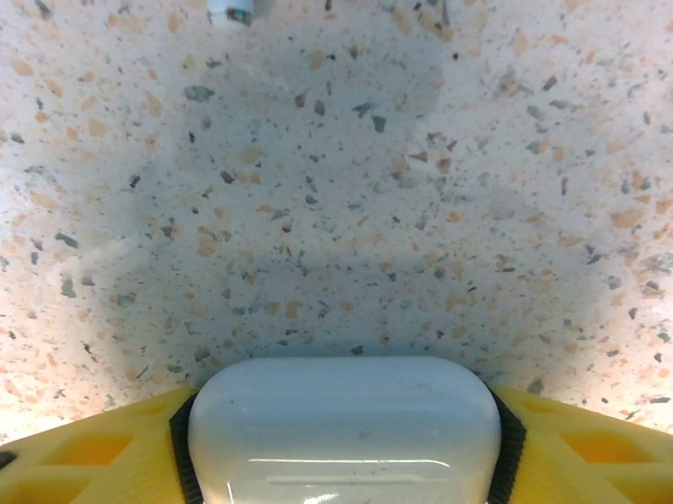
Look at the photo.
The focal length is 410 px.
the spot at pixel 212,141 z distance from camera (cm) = 7
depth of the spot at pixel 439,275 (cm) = 8
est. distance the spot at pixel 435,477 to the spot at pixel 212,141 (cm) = 7
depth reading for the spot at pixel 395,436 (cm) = 7
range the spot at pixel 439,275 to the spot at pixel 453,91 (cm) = 3
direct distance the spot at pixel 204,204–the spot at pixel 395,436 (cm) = 5
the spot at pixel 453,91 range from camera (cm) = 6
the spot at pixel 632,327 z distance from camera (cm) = 8
